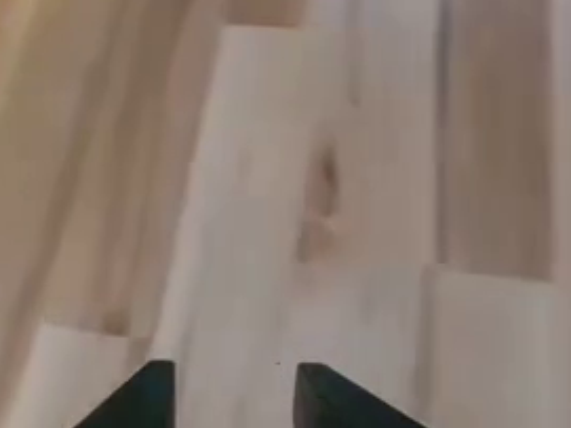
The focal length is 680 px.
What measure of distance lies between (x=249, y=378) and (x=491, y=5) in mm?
184

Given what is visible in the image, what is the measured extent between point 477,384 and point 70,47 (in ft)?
0.69

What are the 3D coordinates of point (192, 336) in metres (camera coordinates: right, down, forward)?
(-0.032, 0.042, 0.232)

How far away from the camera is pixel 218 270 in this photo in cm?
24.4

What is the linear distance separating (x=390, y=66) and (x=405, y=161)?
0.144ft

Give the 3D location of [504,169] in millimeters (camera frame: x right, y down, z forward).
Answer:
(78, -15, 265)

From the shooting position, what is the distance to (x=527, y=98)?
0.28 meters

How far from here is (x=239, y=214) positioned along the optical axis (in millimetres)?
254

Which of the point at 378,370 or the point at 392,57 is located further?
the point at 392,57

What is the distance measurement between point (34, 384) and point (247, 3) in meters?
0.18

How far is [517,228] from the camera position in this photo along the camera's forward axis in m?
0.25

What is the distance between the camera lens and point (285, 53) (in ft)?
0.95

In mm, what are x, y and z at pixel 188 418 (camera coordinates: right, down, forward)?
(-32, 68, 219)

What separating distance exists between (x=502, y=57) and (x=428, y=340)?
12.2 cm

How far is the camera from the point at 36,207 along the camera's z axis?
254 mm

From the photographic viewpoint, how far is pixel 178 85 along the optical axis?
281mm

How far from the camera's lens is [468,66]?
0.29 meters

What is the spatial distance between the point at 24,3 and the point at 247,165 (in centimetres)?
13.3

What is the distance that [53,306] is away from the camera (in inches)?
9.28
